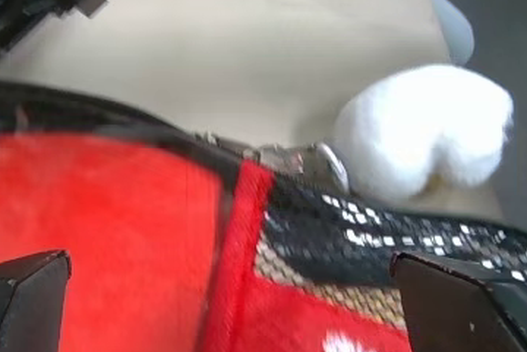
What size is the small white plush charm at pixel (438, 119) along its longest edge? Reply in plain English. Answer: Around 2.7 in, longest side.
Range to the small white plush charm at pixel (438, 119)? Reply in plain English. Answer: Close to 8.6 in.
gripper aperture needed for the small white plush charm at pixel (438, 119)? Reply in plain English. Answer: Around 1.7 in, I'd say.
